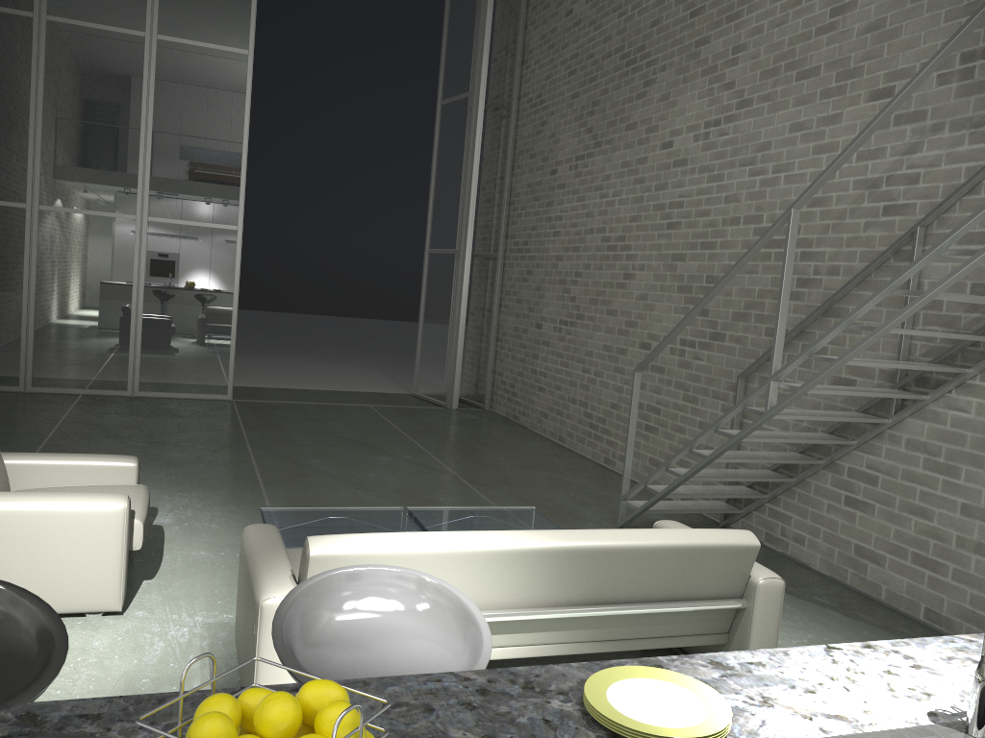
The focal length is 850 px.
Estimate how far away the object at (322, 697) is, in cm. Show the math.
Endpoints: (302, 721), (347, 691)
Actual span ≈ 6.1 cm
Apparent span = √((347 - 302)² + (721 - 691)²) = 54 px
Distance from the camera = focal length · actual span / apparent span = 850 · 6.1 / 54 = 96.0 cm
